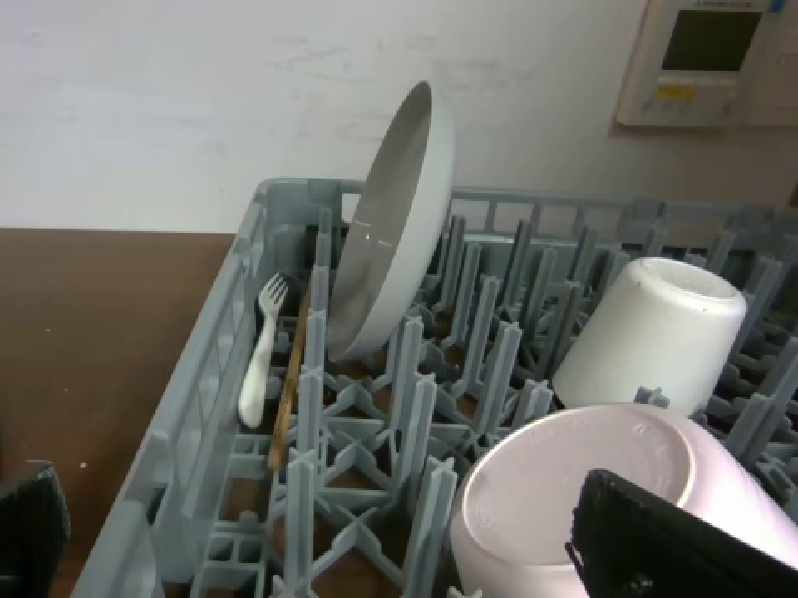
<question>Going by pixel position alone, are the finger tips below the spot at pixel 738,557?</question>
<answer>no</answer>
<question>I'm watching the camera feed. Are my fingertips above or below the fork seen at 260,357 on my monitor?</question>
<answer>below</answer>
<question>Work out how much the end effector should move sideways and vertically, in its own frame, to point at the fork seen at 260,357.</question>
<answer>0.041 m to the left, then 0.116 m down</answer>
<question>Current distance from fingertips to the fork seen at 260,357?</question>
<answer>0.269 m</answer>
